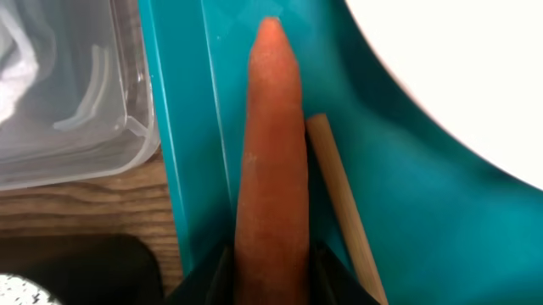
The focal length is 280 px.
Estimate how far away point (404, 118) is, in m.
0.09
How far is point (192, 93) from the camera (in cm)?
9.8
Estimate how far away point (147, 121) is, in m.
0.10
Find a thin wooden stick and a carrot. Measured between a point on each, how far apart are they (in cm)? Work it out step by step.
Thin wooden stick: at (319, 130), depth ≈ 9.0 cm
Carrot: at (272, 224), depth ≈ 7.7 cm
Difference in the image plane ≈ 3.1 cm
Depth difference = 9.0 - 7.7 = 1.3 cm
Distance = √(difference in the image plane² + depth difference²) = √(3.1² + 1.3²) = 3.4 cm
